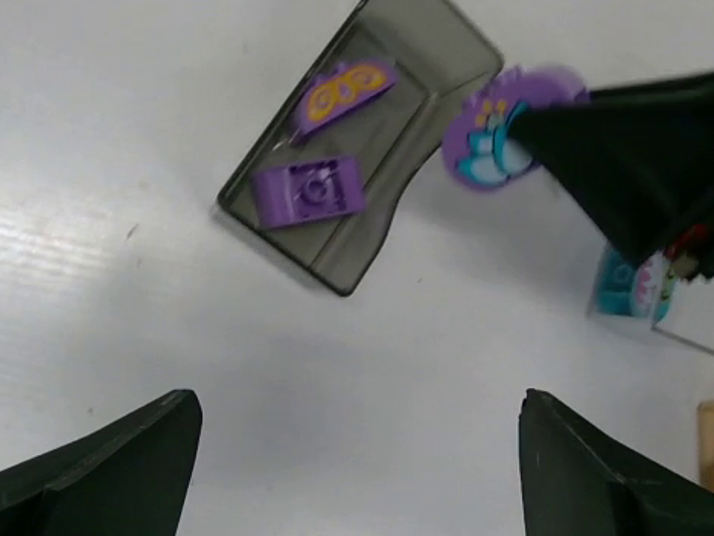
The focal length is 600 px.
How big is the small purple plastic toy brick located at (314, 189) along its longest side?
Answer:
6.0 cm
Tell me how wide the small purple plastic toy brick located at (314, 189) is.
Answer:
3.0 cm
